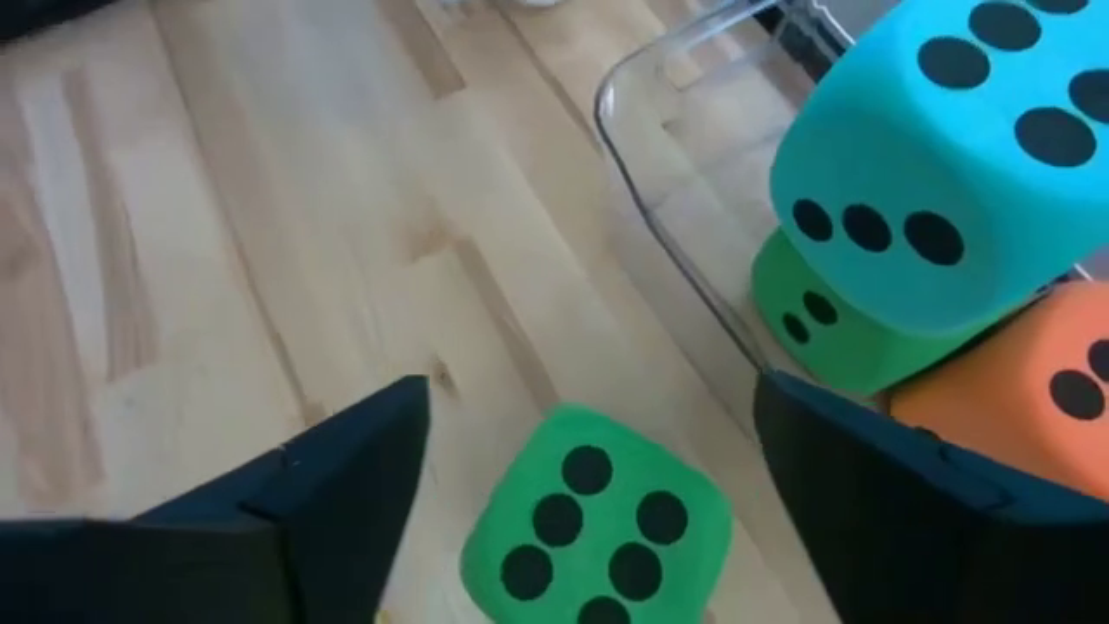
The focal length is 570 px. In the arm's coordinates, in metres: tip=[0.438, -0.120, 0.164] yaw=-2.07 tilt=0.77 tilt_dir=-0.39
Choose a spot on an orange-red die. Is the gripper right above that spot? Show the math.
Orange-red die: pixel (1023, 403)
Where the gripper would land: (609, 469)
Offset right in the picture ≈ 0.143 m
Offset up in the picture ≈ 0.021 m
Picture right, in the arm's axes = (cos(yaw), sin(yaw)) = (cos(-2.07), sin(-2.07)) = (-0.479, -0.878)
Picture up, in the arm's axes = (-sin(yaw), cos(yaw)) = (0.878, -0.479)
Move = offset right × picture right + offset up × picture up = 0.143 × (-0.479, -0.878) + 0.021 × (0.878, -0.479) = (-0.050, -0.136) m
Target = tip + move = (0.438, -0.120) + (-0.050, -0.136) = (0.388, -0.256) m
Length of the move = √((-0.050)² + (-0.136)²) = 0.145 m
Lined up (within 0.02 m)? 0.145 ≥ 0.02, so no
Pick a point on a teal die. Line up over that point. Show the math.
Teal die: pixel (945, 158)
Where the gripper would land: (609, 469)
Offset right in the picture ≈ 0.084 m
Offset up in the picture ≈ 0.062 m
Picture right, in the arm's axes = (cos(yaw), sin(yaw)) = (cos(-2.07), sin(-2.07)) = (-0.479, -0.878)
Picture up, in the arm's axes = (-sin(yaw), cos(yaw)) = (0.878, -0.479)
Move = offset right × picture right + offset up × picture up = 0.084 × (-0.479, -0.878) + 0.062 × (0.878, -0.479) = (0.014, -0.103) m
Target = tip + move = (0.438, -0.120) + (0.014, -0.103) = (0.452, -0.223) m
Length of the move = √(0.014² + (-0.103)²) = 0.104 m
Lined up already (within 0.02 m)? 0.104 ≥ 0.02, so no
